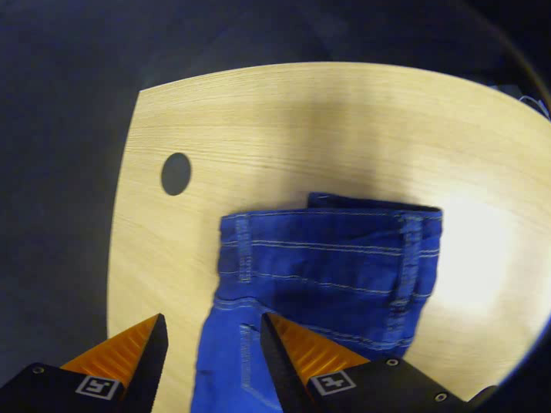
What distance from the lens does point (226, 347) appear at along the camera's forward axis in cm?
22.4

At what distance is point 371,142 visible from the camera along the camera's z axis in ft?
0.602

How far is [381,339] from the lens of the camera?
5.81 inches

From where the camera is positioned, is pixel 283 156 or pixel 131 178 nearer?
pixel 283 156

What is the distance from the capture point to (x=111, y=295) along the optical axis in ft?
1.107

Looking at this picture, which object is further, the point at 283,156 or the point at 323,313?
the point at 283,156

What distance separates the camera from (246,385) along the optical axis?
203mm

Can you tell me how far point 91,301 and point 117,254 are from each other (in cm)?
12.2

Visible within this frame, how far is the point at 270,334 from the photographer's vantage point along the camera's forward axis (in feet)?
0.388

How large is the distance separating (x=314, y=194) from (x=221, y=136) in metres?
0.122

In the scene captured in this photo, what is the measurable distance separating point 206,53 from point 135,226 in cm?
36.9

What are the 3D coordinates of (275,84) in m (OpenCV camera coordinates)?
(0.008, -0.139, 0.223)

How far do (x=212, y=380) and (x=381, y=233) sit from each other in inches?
10.66

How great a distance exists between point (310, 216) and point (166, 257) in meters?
0.190

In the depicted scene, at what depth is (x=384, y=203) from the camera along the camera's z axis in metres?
0.178

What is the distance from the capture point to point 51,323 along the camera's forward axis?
8.71 inches

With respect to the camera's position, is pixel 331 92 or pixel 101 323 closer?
pixel 331 92

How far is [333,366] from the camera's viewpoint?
0.083 m

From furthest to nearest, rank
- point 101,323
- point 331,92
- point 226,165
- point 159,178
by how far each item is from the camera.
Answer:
point 101,323 → point 159,178 → point 226,165 → point 331,92

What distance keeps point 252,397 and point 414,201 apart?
26.9 centimetres

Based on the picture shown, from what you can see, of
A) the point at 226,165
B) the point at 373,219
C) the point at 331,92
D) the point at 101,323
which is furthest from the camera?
the point at 101,323

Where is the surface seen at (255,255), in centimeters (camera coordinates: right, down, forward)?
(-1.6, 4.8, 20.9)

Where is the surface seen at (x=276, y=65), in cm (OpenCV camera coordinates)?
(1.3, -17.0, 22.5)
